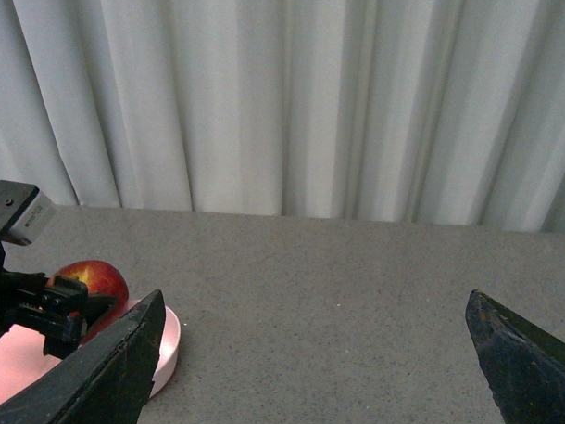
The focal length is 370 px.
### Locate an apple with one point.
94,277

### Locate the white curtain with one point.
287,92

